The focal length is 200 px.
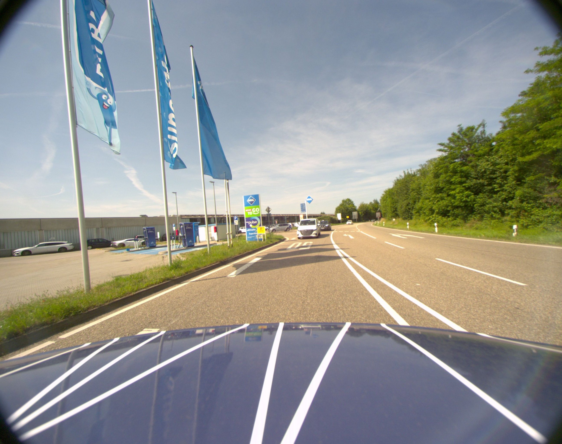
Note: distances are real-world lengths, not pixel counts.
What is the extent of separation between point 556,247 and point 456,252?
15.9ft

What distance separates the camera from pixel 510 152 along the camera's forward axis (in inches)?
607

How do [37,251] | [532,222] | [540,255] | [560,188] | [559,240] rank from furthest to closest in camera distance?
[37,251] → [532,222] → [560,188] → [559,240] → [540,255]

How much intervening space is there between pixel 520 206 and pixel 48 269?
32214 millimetres

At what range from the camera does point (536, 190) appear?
13.4 m

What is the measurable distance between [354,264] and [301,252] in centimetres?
379

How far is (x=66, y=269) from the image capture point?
40.6ft

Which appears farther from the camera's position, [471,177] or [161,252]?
[471,177]

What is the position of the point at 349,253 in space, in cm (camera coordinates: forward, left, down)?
(986, -338, 144)

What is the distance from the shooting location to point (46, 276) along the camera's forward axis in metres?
10.2

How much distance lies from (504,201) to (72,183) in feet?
84.0

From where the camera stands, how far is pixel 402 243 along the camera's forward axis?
1338 cm

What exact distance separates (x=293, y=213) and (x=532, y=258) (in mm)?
72057

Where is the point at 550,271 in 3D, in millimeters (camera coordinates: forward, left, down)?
(5839, -7939, 1385)

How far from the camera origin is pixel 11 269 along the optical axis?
46.0 feet

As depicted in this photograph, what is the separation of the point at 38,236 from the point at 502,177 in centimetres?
5065

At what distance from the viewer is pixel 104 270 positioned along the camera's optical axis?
1096 cm

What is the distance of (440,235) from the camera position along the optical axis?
1805cm

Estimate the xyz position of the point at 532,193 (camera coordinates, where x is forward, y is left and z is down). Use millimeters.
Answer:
(13628, -17298, -2127)

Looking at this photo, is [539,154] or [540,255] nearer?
[540,255]

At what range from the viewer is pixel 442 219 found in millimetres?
23391

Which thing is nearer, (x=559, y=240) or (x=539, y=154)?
(x=559, y=240)

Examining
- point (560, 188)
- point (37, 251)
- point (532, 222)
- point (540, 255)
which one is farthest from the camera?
point (37, 251)
